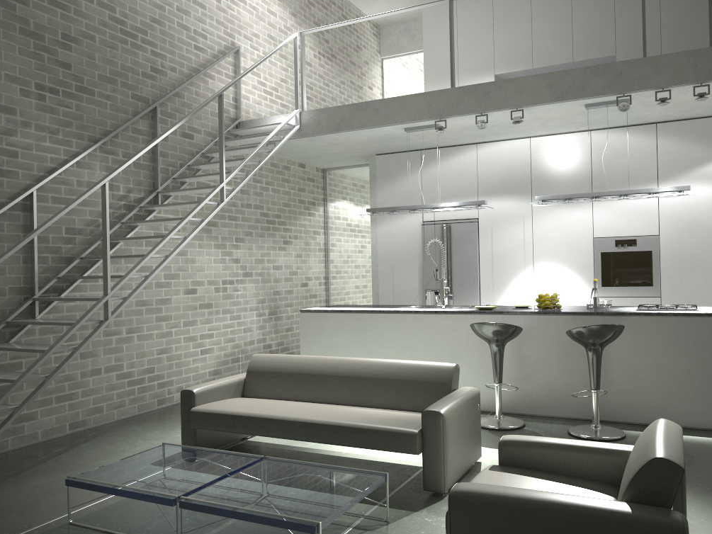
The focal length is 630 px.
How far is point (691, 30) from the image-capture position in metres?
8.80

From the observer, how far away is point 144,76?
6491 millimetres

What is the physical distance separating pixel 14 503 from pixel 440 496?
2642mm

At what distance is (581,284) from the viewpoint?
7.46m

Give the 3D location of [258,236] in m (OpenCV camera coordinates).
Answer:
(-1.27, -0.39, 8.23)

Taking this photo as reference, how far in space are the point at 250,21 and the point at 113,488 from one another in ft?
21.3

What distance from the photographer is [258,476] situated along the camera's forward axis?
350 centimetres

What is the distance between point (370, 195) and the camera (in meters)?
8.71

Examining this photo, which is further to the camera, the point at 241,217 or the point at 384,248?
the point at 384,248

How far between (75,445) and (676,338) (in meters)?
5.12

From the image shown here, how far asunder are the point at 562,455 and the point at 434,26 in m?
8.97

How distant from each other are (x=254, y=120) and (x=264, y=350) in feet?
9.68

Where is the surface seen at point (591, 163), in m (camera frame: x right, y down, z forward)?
(2.77, -1.21, 7.41)

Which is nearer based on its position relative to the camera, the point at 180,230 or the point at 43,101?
the point at 43,101

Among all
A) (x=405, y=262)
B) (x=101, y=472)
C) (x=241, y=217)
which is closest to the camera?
(x=101, y=472)

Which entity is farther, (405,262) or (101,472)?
(405,262)

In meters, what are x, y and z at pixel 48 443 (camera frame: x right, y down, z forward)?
(-2.59, 1.49, 5.29)

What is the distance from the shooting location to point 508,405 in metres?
5.96

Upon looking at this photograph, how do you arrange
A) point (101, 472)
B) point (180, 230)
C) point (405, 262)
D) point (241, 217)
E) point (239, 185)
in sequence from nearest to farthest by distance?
point (101, 472) < point (239, 185) < point (180, 230) < point (241, 217) < point (405, 262)

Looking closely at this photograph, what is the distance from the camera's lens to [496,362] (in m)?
5.54

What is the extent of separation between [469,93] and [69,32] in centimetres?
388

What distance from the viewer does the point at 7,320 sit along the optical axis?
5.03 metres

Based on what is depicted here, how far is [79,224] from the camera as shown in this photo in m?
5.74
